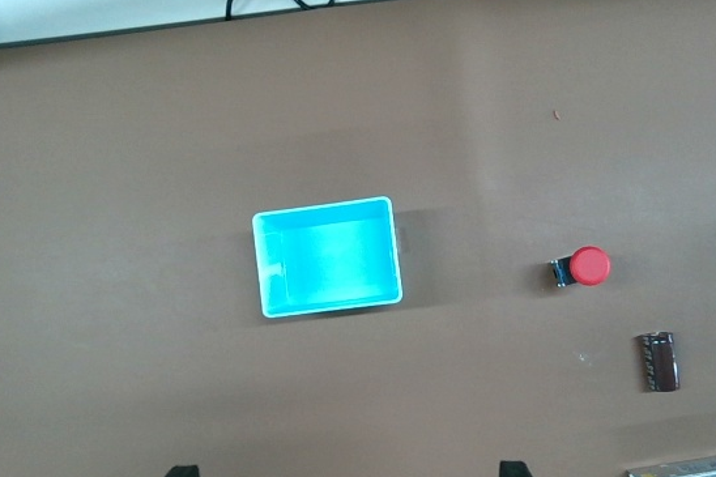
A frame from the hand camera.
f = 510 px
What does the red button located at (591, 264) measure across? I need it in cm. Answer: Approx. 3.7 cm
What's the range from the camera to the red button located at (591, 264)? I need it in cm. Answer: Approx. 48.6 cm
